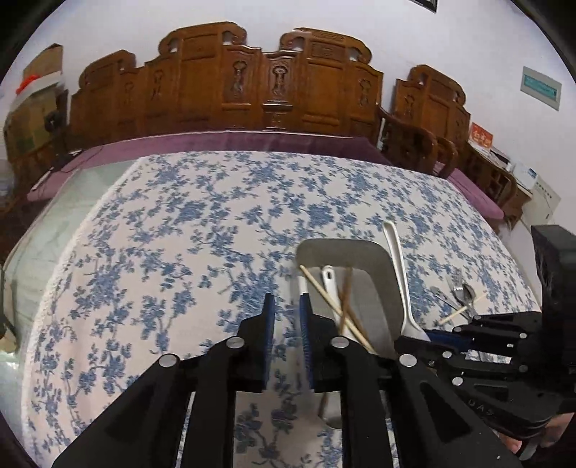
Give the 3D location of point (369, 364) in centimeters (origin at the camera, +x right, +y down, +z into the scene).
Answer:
(2.9, 4.3, 6.7)

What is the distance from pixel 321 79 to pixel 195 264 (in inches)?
46.84

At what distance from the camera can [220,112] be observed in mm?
1006

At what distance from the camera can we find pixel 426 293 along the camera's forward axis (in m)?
0.288

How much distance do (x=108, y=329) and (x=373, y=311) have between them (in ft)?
1.123

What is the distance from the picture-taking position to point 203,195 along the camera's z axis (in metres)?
0.402

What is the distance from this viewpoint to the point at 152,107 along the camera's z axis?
0.921 meters

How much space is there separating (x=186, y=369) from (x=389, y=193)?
0.535 meters

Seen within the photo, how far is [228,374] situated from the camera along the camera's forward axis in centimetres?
6.3

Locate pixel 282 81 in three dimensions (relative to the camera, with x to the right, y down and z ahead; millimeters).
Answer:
(-30, -875, 954)

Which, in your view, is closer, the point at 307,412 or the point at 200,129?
the point at 307,412

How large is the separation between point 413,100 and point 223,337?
1547 millimetres

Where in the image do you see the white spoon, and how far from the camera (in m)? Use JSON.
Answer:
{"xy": [400, 273], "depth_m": 0.175}

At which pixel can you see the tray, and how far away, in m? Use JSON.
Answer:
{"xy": [378, 273], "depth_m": 0.279}

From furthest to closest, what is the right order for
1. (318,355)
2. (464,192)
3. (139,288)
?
(464,192) → (139,288) → (318,355)

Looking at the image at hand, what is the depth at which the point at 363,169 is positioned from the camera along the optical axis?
0.565 meters

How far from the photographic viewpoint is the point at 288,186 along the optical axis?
1.478 ft

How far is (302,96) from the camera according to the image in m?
1.004

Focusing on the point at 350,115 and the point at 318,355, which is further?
the point at 350,115
